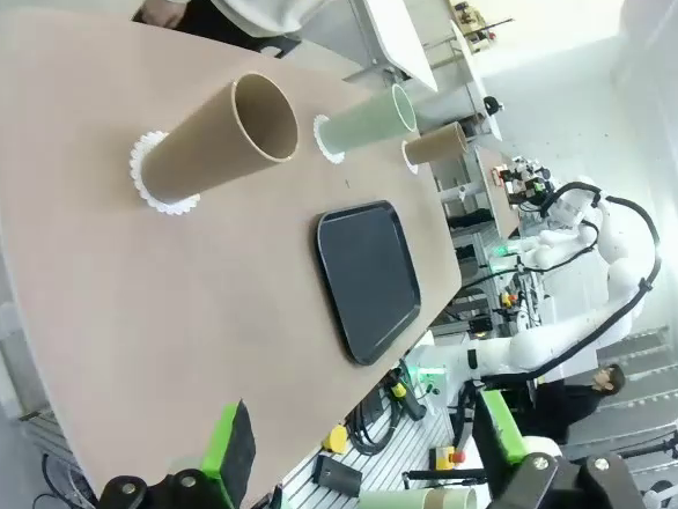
Question: Compare the depth of point <272, 435> and point <472, 281>; which is closer to the camera?
Answer: point <272, 435>

Question: What's the camera's distance to point <612, 420>? Use m.
Answer: 3.54 m

Question: Is point <480, 243> nearer to the camera than point <154, 347>, or the other way round?
Answer: point <154, 347>

Question: point <425, 413> vs point <535, 314>, which is further away
Answer: point <535, 314>

Question: Between point <480, 243> and point <272, 435>, what's the distance? Use m.
Answer: 2.31 m

Question: distance from point <425, 413> to point <154, 347>? Use m.
Answer: 0.88 m

